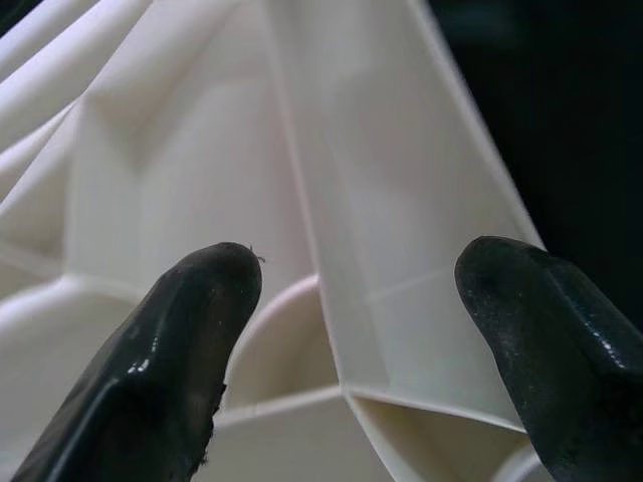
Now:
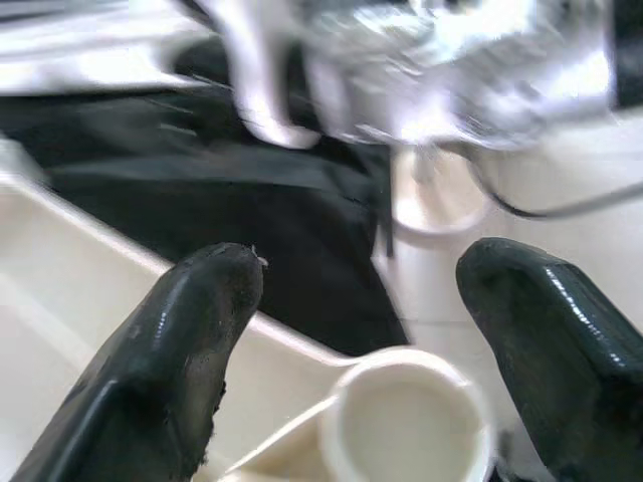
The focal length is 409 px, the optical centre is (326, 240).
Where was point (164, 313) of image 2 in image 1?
on the gripper
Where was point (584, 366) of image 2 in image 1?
on the gripper
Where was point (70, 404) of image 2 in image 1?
on the gripper
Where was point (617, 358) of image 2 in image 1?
on the gripper
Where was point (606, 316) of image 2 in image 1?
on the gripper
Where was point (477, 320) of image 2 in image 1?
on the gripper
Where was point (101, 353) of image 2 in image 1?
on the gripper
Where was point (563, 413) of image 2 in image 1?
on the gripper
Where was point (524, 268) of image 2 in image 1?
on the gripper
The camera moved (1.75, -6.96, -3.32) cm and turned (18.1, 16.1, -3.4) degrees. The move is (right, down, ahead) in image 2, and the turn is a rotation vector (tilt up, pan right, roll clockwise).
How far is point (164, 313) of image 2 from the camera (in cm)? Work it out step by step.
Match in image 1: it moves with the camera, so can't triangulate
Depth: about 6.5 cm
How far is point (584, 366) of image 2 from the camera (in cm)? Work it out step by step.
Match in image 1: it moves with the camera, so can't triangulate
Depth: about 6.0 cm
